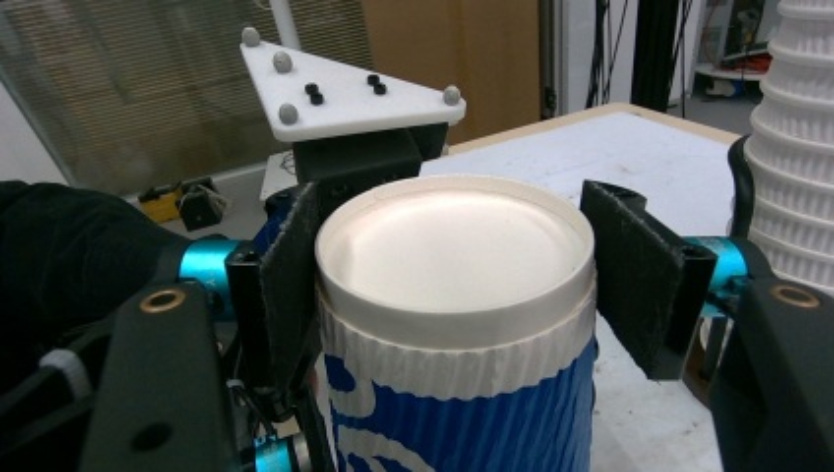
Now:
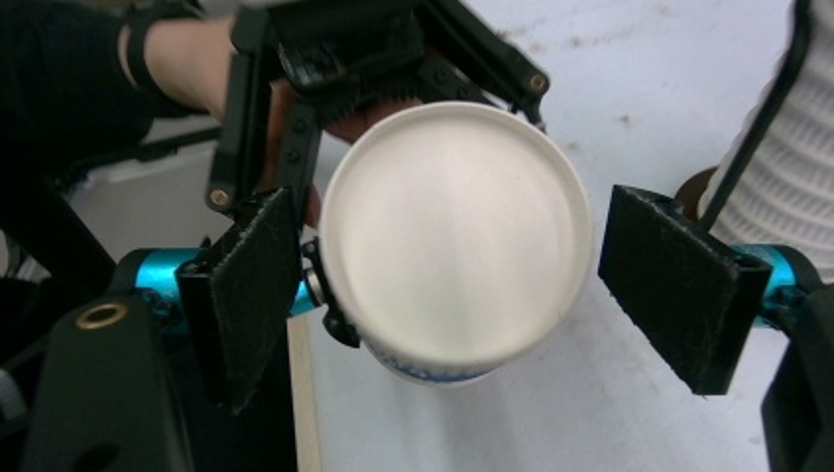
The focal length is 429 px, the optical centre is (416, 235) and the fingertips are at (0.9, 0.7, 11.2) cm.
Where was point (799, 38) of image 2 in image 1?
[741, 182]
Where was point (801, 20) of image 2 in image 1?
[739, 168]
